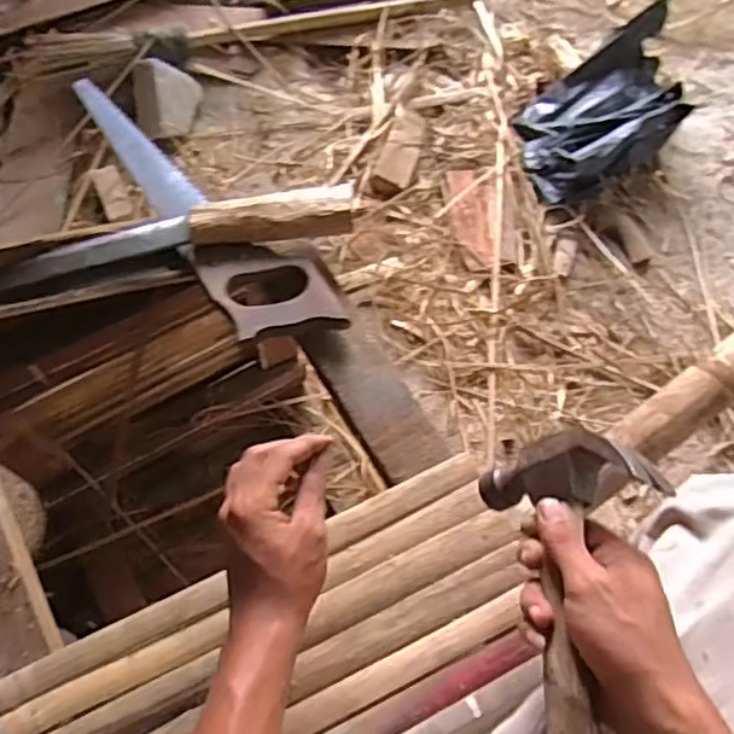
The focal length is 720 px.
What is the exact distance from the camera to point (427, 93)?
142.6 cm

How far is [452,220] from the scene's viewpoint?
1282 millimetres

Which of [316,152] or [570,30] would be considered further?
[570,30]

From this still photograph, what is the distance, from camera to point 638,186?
136.2cm

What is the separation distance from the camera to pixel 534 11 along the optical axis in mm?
1551

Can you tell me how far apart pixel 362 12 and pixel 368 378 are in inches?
41.53

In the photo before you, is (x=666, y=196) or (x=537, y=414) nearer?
(x=537, y=414)

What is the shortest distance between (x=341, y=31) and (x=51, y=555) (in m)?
1.086

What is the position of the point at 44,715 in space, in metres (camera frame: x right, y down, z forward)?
(-0.239, 0.257, 0.498)

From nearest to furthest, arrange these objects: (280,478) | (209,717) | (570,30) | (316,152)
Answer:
(209,717) → (280,478) → (316,152) → (570,30)

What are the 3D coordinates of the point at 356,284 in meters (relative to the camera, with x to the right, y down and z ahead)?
(-0.022, -0.134, 1.185)

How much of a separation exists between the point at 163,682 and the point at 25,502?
0.626m

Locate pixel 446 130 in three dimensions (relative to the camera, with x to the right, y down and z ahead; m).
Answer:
(0.138, -0.436, 1.383)

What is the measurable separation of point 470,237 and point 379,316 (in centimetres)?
22.6

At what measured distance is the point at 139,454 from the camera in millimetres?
947

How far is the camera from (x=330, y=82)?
1.395m

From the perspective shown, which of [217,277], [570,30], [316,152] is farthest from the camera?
[570,30]

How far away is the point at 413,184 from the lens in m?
1.299

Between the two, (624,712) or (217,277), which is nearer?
(624,712)

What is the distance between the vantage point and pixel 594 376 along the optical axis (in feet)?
3.945

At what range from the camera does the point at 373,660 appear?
1.741 ft

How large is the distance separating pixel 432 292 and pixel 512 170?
0.297 m

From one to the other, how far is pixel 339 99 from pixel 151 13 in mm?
394
